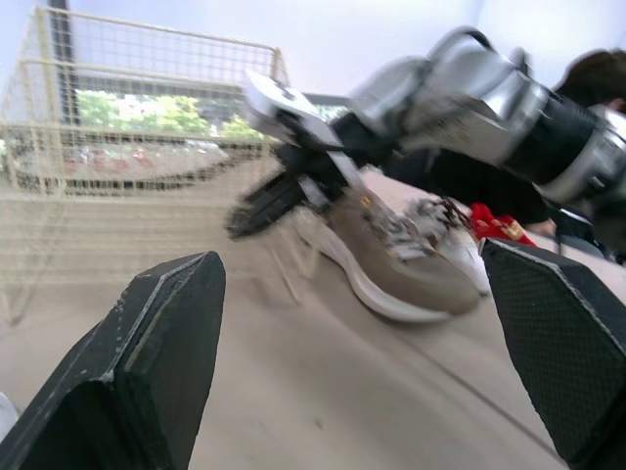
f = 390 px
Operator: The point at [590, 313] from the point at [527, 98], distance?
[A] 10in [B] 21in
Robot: [A] 10in
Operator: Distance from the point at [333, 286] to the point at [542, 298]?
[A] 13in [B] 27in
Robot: [A] 13in
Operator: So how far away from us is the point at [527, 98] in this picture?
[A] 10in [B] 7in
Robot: [A] 10in
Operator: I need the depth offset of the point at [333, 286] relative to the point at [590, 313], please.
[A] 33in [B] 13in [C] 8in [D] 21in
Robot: [B] 13in
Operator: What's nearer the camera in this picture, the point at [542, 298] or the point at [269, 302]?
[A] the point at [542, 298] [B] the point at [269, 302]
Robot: [A] the point at [542, 298]
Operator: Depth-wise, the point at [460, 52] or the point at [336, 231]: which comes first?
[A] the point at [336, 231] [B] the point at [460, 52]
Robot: [B] the point at [460, 52]
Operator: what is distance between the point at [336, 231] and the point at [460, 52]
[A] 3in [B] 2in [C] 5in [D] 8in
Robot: [D] 8in
